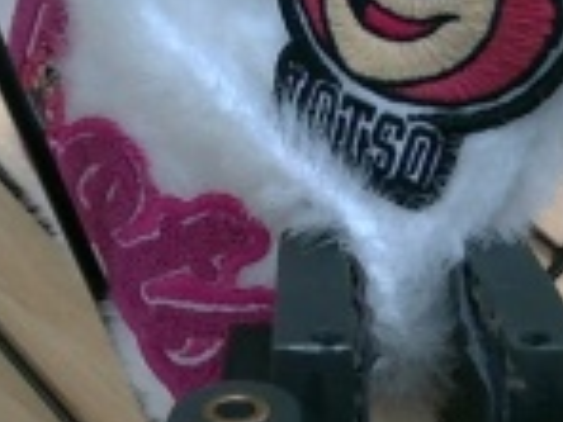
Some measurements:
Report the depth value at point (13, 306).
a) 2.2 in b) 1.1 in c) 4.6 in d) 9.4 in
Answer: d
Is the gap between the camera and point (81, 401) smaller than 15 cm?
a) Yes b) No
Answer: b
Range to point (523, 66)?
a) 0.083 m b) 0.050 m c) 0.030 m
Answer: a
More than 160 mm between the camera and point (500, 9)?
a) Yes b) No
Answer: b
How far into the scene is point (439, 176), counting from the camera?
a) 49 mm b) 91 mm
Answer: b
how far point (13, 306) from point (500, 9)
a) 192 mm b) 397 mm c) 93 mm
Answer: a
